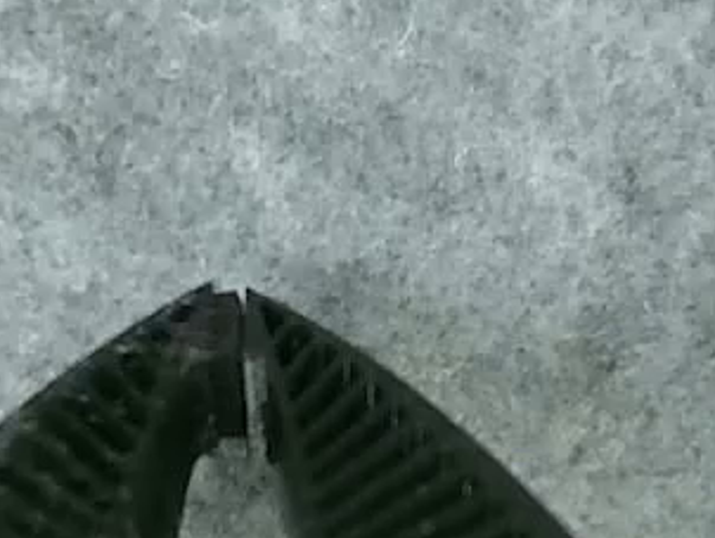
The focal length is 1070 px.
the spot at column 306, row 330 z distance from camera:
12.1 cm.
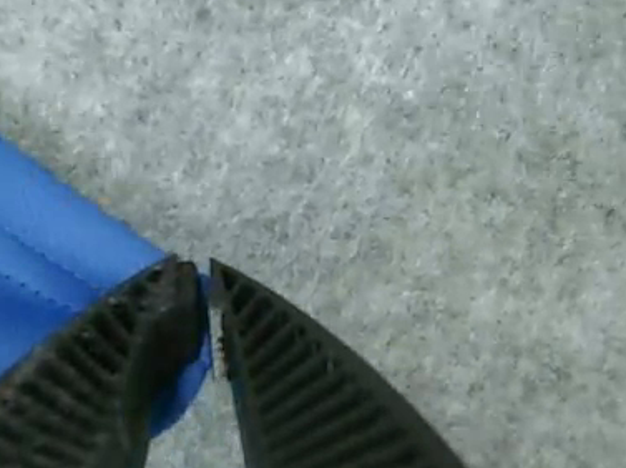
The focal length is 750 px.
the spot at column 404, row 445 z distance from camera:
9.4 cm.
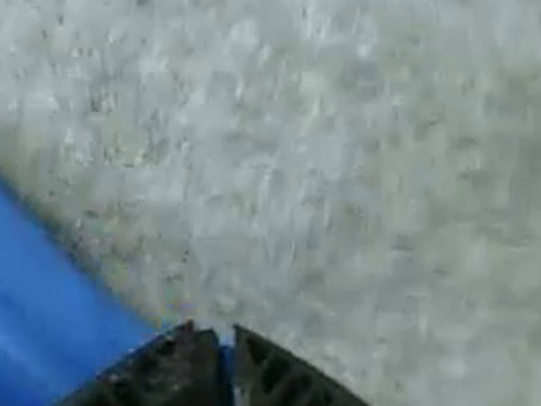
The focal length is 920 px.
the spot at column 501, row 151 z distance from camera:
18.4 cm.
